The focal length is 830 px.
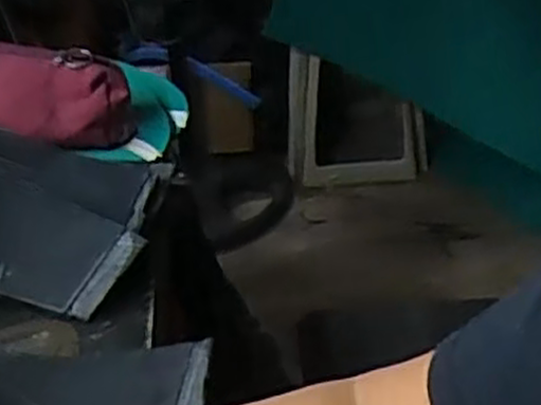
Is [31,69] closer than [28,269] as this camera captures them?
No

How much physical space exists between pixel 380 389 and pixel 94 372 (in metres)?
0.234

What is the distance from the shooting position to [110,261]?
0.556m

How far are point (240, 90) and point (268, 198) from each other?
0.888 ft

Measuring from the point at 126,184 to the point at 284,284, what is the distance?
1217mm

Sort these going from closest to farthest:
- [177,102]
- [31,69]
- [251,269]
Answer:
[31,69] < [177,102] < [251,269]

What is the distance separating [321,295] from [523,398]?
154.2 centimetres

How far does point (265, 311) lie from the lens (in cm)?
177.9

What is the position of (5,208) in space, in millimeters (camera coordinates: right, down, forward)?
(-181, 4, 557)

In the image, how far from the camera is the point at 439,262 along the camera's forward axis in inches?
71.29

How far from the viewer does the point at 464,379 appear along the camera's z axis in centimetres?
29.3

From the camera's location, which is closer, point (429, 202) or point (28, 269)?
point (28, 269)

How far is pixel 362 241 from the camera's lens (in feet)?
6.006

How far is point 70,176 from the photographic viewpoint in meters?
0.588

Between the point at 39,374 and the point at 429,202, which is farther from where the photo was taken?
the point at 429,202

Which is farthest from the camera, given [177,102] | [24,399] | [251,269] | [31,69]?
[251,269]

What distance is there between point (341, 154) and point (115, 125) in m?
1.269

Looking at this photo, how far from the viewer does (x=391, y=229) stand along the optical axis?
1.857 meters

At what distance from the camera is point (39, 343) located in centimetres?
53.9

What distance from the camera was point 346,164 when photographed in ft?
6.566

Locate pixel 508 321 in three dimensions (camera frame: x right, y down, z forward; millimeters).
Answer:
(80, 40, 280)

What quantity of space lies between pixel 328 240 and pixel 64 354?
131.9 cm

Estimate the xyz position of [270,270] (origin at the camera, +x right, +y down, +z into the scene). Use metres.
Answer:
(-0.001, 0.147, 1.790)
